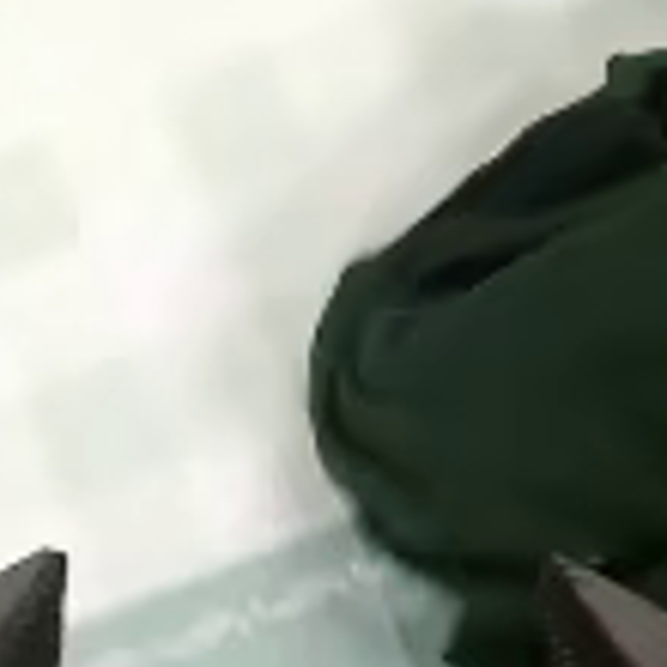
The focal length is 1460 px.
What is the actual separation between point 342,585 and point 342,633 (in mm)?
16

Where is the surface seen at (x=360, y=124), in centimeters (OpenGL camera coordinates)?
(0.9, 6.6, -46.5)

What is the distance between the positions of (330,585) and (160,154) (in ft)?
0.486

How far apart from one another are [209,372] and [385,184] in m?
0.082

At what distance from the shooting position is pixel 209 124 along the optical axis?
46.5 centimetres

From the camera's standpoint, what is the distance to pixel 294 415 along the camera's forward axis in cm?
46.5

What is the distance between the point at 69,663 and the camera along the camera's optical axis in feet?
1.519

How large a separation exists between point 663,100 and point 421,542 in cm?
15.4

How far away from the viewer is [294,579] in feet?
1.527

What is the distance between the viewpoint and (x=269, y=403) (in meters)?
0.465

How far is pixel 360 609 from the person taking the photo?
46.6cm

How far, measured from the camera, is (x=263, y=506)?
465 mm

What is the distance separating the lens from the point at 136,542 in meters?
0.465

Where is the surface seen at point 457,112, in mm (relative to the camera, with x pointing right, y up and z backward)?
(39, 70, -465)

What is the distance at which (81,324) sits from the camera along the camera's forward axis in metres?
0.465

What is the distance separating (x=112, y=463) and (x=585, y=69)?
7.71 inches

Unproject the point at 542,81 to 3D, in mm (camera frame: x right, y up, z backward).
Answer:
(66, 80, -465)

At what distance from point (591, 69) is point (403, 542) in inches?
6.33
